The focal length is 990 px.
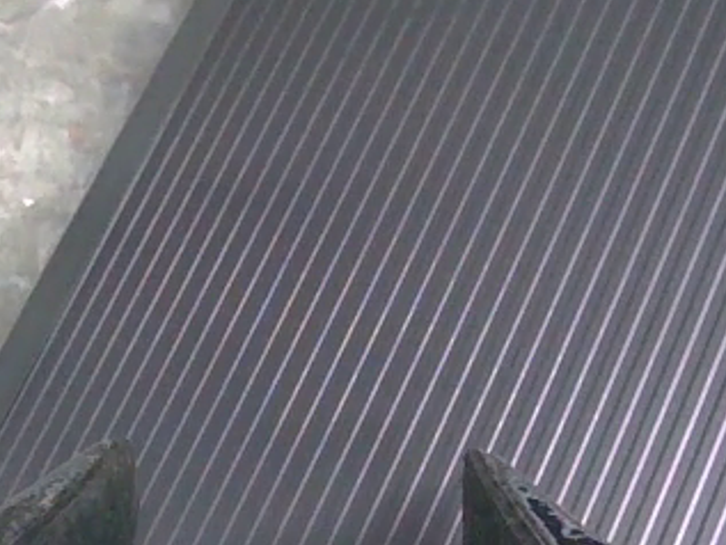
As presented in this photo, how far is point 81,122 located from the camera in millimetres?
313

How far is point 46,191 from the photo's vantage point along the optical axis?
1.009ft

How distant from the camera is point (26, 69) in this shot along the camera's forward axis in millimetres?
305

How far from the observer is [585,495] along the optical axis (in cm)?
19.4

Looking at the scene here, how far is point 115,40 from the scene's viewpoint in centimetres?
31.9
